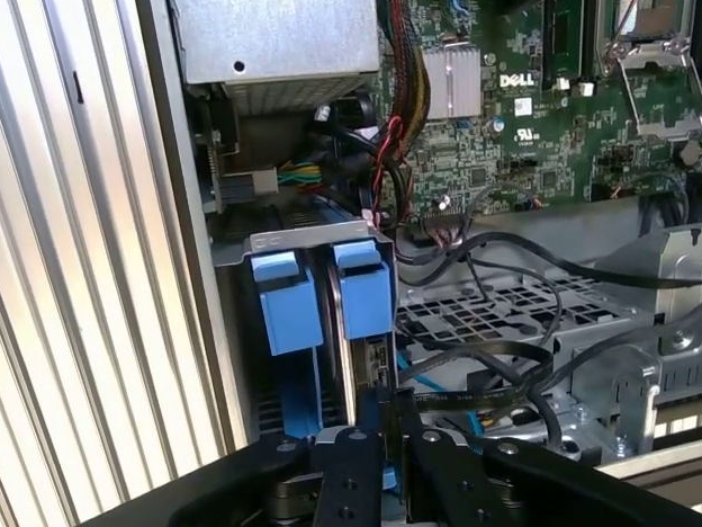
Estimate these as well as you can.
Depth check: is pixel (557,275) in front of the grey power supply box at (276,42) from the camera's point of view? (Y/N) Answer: N
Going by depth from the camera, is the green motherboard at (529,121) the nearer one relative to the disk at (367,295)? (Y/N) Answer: N
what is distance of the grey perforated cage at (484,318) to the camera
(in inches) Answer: 11.9 in
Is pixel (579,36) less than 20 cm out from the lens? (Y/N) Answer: N
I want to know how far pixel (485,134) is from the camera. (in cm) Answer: 31.2 cm
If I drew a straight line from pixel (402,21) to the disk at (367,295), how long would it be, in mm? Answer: 137 mm
